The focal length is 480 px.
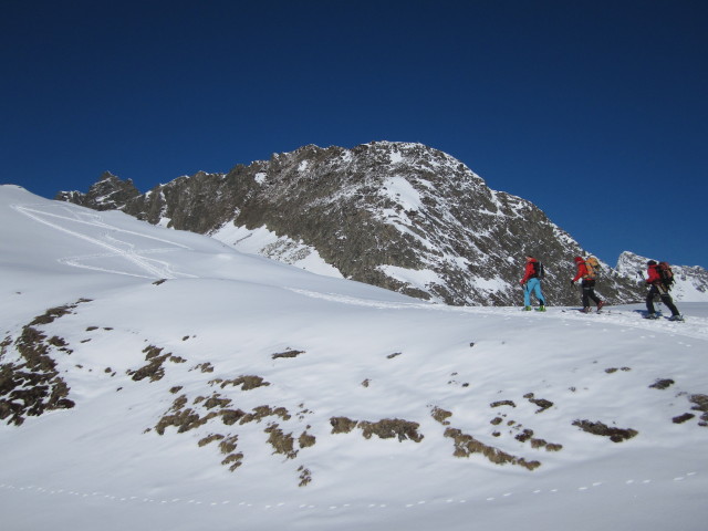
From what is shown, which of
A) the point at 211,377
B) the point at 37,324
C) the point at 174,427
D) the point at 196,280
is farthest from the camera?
the point at 196,280

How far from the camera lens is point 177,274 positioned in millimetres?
33656

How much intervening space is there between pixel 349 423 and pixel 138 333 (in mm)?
11773

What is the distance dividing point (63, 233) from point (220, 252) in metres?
15.7

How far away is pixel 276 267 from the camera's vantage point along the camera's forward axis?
123 ft

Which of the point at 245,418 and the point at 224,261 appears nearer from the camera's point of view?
the point at 245,418

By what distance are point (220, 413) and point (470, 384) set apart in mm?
5928

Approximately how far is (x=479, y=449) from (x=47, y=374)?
1483cm

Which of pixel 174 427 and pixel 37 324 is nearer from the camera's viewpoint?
pixel 174 427

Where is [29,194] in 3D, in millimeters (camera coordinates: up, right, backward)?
(9268, -42174, -62406)

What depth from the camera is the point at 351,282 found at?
1366 inches

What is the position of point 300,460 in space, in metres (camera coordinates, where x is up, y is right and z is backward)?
(-3.63, -1.00, -8.93)

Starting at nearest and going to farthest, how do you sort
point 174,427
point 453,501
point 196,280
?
point 453,501
point 174,427
point 196,280

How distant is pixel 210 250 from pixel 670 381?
1668 inches

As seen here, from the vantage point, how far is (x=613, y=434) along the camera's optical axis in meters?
7.52

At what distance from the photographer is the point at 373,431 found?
920 centimetres

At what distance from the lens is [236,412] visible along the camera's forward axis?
1133 cm

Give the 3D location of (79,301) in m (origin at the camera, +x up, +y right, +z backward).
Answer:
(-1.65, -12.60, -22.02)

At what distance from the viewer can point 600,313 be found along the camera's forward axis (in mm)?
14617

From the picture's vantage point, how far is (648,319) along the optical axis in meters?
13.4

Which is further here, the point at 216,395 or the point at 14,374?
the point at 14,374

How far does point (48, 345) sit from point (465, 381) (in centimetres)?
1549

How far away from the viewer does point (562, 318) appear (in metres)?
14.1
